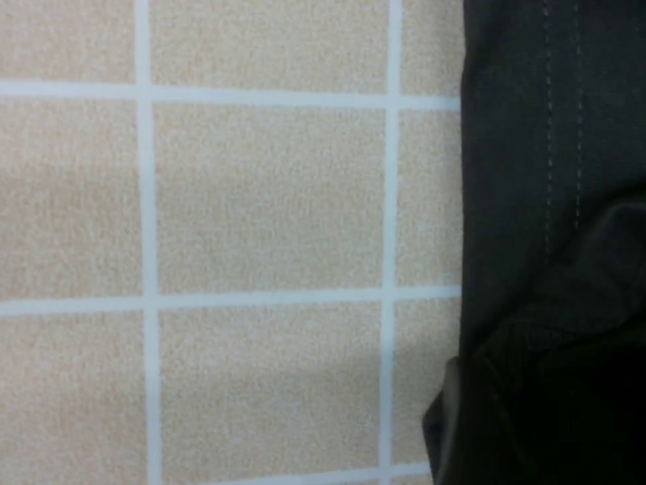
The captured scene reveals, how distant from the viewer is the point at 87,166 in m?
0.11

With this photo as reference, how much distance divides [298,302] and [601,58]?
77mm

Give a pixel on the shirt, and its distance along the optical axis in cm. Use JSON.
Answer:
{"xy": [607, 135], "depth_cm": 12.3}

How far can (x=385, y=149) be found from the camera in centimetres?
11.8

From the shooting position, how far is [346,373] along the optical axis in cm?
12.3

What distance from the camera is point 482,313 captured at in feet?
0.41

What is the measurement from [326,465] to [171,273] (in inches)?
1.99

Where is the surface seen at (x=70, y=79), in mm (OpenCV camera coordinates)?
(-43, -28, 106)

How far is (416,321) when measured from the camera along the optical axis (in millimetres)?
124

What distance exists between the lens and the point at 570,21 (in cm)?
11.8

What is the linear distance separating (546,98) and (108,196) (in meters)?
0.09

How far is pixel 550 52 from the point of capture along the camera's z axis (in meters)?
0.12

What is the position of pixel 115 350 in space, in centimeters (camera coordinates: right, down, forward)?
(-3.8, 2.0, 11.3)

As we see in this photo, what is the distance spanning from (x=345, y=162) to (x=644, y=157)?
2.47 inches

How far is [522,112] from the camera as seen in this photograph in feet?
0.40
